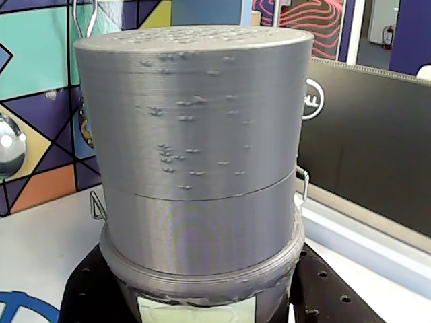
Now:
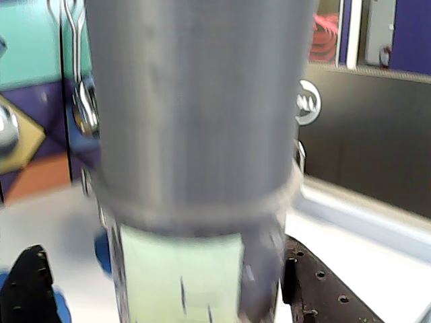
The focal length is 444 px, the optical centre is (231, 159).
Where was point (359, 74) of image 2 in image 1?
[361, 72]
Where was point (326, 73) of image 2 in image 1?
[329, 68]
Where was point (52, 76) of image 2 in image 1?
[58, 84]
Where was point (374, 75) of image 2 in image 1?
[376, 74]
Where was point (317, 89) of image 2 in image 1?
[320, 86]
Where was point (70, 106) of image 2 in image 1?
[77, 115]
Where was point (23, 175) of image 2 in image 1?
[29, 182]
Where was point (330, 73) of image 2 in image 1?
[332, 69]
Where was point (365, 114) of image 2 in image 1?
[367, 113]
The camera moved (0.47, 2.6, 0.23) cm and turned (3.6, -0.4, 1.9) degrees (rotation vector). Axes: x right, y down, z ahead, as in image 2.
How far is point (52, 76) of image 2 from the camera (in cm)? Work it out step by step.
Match in image 1: (58, 84)
Lens distortion: too large to triangulate
Depth ≈ 26.5 cm
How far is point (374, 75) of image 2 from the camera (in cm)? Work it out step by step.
Match in image 1: (376, 74)
Lens distortion: small
Without the rotation = (376, 74) rotated by (-3.6, 0.4, -1.9) degrees = (376, 98)
Parallax in y = 98 − 75 = 23 px
Pixels from centre = 98 − 159 = -61 px
Depth = (focal length × move down − pixels from centre × move ahead) / parallax = (444 × 2.6 − (-61) × 0.23) / 23 = (1154.4 − (-14.03)) / 23 = 1168.43 / 23 = 50.8 cm
